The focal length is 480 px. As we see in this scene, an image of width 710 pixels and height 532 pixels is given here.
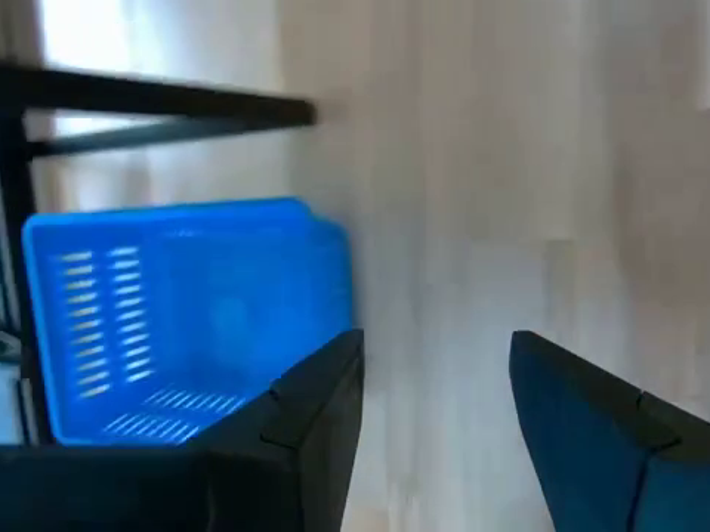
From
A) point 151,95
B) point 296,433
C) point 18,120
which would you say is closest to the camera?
point 296,433

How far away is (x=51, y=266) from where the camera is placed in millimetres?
247

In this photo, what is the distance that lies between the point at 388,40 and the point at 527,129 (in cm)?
7.3

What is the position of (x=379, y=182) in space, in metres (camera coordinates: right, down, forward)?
(0.012, -0.038, 0.220)

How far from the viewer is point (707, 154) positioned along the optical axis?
16.4 cm

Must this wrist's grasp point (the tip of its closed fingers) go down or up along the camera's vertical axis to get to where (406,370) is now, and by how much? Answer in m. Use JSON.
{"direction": "down", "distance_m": 0.029}

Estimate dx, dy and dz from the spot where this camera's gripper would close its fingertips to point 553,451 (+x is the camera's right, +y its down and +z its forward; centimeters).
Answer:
(1.3, 1.2, -2.8)

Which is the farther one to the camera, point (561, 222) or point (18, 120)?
point (18, 120)

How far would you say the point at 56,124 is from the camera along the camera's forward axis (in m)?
0.298

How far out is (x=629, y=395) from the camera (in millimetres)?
69

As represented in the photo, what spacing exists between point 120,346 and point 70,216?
0.076 m

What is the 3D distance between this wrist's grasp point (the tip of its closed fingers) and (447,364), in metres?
0.113

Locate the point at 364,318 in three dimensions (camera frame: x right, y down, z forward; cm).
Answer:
(0.5, 2.5, 23.1)

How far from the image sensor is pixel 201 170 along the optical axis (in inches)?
10.23

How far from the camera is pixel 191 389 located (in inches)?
11.04

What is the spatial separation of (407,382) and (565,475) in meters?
0.151

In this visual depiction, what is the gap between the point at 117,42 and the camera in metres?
0.273

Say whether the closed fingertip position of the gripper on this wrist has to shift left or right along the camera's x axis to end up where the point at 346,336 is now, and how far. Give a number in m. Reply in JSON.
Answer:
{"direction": "left", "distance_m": 0.023}

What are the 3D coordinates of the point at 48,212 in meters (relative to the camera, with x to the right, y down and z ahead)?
(-0.187, -0.033, 0.312)

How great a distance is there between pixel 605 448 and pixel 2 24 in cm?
38.2

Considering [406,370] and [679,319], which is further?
[406,370]

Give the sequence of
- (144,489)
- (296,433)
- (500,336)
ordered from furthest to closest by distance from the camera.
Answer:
1. (500,336)
2. (296,433)
3. (144,489)

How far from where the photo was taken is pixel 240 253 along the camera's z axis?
0.255m

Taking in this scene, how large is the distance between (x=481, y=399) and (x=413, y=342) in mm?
40

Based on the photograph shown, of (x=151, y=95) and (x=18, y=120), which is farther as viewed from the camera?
(x=18, y=120)

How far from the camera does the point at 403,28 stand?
8.15 inches
